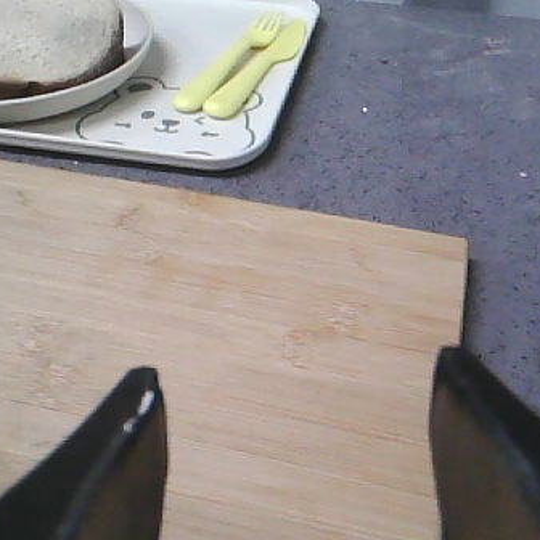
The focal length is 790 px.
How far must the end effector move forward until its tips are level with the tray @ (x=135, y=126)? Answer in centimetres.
Approximately 39.2 cm
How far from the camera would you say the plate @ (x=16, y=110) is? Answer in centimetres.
Approximately 48.2 cm
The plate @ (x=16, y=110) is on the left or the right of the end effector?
Left
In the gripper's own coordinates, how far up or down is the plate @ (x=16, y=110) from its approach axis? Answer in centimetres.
4.7 cm down
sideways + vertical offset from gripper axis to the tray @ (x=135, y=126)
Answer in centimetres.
10.4 cm to the left / 6.2 cm down
